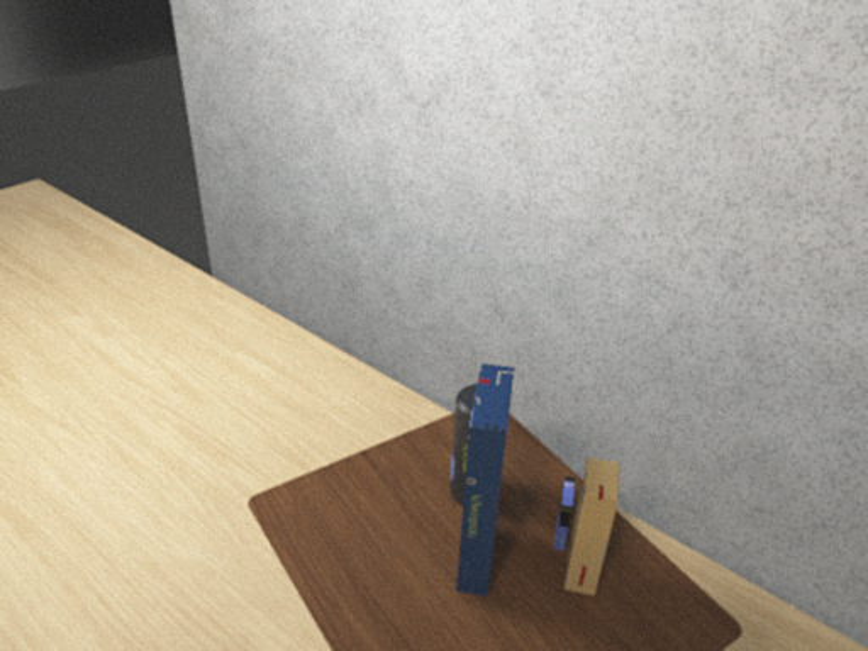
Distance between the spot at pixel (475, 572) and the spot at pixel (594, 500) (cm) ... 13.3
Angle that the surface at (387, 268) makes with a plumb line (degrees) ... 0
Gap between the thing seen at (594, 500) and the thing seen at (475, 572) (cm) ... 7.2
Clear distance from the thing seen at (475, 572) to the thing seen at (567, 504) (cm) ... 6.0
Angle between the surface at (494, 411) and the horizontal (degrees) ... 0
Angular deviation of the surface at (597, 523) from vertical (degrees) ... 0
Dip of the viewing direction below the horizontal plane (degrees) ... 34
